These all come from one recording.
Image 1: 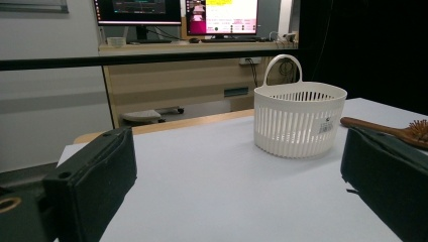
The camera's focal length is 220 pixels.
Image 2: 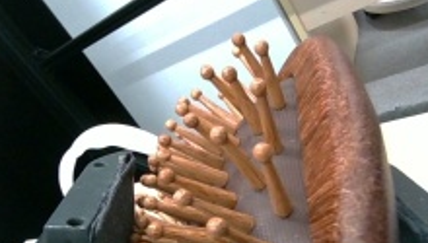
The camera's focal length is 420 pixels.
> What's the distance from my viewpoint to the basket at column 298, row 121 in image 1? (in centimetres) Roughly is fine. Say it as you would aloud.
Thirty-three centimetres.
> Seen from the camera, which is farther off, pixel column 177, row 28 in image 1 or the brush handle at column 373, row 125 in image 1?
Pixel column 177, row 28 in image 1.
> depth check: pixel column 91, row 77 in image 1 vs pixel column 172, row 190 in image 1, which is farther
Pixel column 91, row 77 in image 1.
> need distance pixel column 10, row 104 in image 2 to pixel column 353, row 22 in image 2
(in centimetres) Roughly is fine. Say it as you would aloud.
One hundred thirty-five centimetres.
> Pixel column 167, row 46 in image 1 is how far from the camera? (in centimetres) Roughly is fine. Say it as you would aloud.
One hundred thirty-eight centimetres.
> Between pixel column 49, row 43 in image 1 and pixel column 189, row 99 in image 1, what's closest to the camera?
Pixel column 49, row 43 in image 1.
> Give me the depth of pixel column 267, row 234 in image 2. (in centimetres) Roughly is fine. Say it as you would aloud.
Nine centimetres.
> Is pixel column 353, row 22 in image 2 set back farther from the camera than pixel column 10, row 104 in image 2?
Yep.
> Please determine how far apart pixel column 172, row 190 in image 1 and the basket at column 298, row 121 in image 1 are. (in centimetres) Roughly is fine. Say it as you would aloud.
Twenty-one centimetres.
